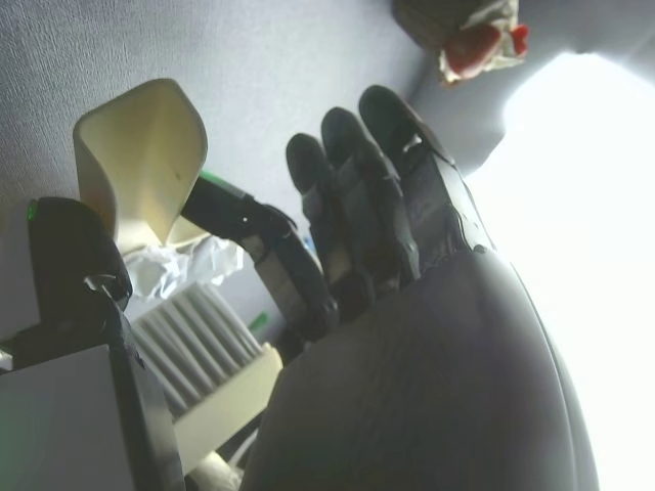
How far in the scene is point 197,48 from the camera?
14.0 cm

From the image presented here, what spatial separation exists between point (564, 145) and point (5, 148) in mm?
348

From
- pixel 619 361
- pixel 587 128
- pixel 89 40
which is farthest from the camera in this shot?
pixel 619 361

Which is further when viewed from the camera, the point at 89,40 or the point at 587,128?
the point at 587,128

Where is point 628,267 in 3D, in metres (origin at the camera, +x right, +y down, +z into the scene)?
(0.257, 0.006, 0.307)

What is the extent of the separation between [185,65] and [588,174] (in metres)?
0.304

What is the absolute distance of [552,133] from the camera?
28.1 cm

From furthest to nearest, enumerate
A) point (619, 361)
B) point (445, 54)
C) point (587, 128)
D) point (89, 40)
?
point (619, 361), point (587, 128), point (445, 54), point (89, 40)

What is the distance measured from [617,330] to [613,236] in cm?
12.0

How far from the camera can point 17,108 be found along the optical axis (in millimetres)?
108

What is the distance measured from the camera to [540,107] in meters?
0.274

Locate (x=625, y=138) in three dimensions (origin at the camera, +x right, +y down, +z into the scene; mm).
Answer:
(205, -91, 247)

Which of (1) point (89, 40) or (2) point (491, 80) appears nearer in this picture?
(1) point (89, 40)

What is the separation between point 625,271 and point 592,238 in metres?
0.044

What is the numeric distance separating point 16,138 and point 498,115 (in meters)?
0.324

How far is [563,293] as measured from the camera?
0.369 metres

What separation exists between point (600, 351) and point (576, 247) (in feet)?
0.467

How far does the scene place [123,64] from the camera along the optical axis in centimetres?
12.3

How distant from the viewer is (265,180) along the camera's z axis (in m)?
0.259

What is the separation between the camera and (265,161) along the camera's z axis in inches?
9.42

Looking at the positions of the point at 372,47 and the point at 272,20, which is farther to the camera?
the point at 372,47

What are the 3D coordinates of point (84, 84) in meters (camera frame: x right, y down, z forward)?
(-0.095, -0.063, 0.118)

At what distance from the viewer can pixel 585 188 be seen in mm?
290
